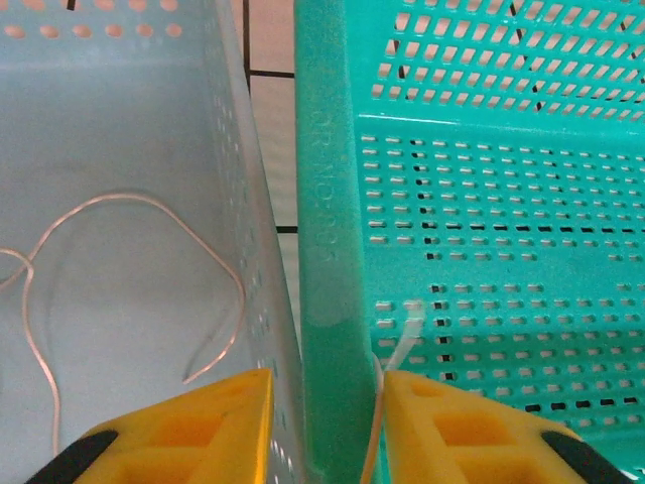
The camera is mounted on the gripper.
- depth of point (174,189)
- 20.2 cm, roughly.
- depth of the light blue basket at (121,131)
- 20.6 cm, roughly.
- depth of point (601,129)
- 26.1 cm, roughly.
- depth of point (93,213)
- 19.1 cm, roughly.
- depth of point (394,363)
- 19.6 cm, roughly.
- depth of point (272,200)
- 21.4 cm, roughly.
